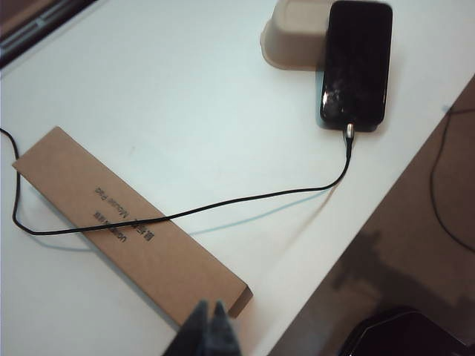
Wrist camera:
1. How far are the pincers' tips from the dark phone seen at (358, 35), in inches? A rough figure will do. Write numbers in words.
eighteen inches
